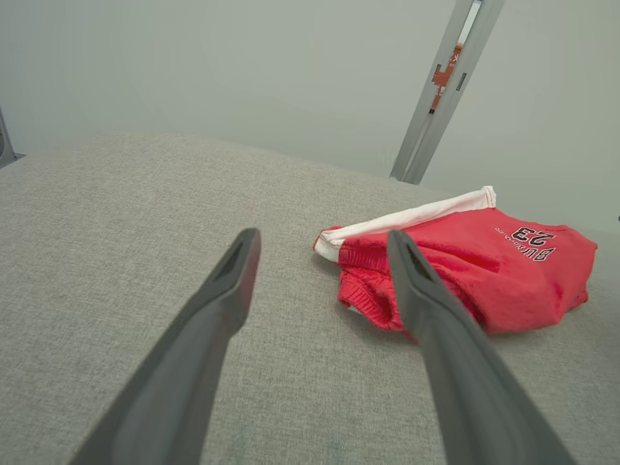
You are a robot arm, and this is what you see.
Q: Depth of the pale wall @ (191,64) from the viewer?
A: That's 65.3 centimetres.
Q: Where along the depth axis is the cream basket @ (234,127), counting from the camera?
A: The camera can't see the cream basket from here.
